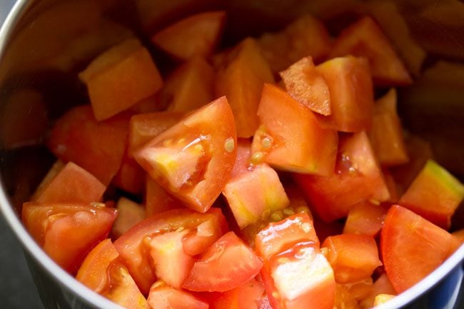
### Say the depth of the red tomato piece located at (194,155).
About 29.6 centimetres.

### Can you tell how far the spot at (432,52) is from the camera?
About 33.0 centimetres.

### distance camera the spot at (273,231)
About 28.4 centimetres.

### As seen in the photo, which lies farther from the camera: the spot at (353,250) or the spot at (420,111)?
The spot at (420,111).

### How far from the spot at (273,231) is the red tomato piece located at (194,155)?
About 3.5 centimetres.

